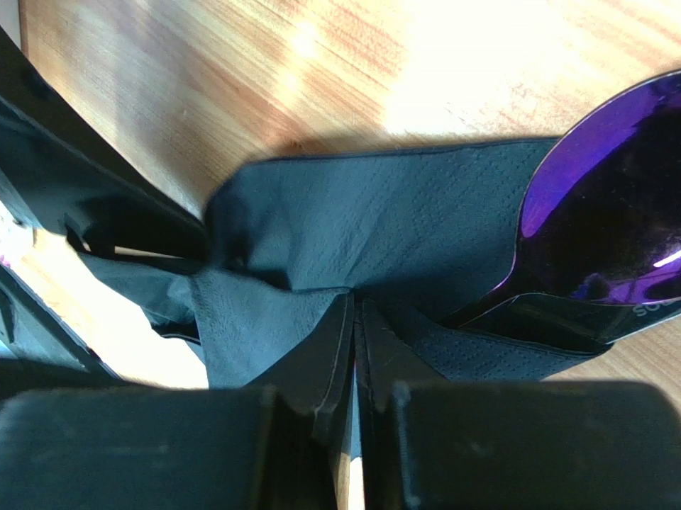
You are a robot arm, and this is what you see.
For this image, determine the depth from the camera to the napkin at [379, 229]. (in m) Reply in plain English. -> Along the camera's viewing axis, the napkin at [379, 229] is 0.128 m out.
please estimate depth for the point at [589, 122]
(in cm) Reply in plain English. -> Seen from the camera, the point at [589, 122] lies at a depth of 8.5 cm.
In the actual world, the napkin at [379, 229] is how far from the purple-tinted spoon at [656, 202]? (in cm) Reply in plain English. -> The distance from the napkin at [379, 229] to the purple-tinted spoon at [656, 202] is 6.6 cm.
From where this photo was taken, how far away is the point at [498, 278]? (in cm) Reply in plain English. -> The point at [498, 278] sits 11.3 cm from the camera.
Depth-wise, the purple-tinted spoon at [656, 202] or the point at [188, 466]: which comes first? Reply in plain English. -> In the depth comparison of the purple-tinted spoon at [656, 202] and the point at [188, 466], the closer one is the point at [188, 466].
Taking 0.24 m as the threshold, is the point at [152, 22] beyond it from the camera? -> no
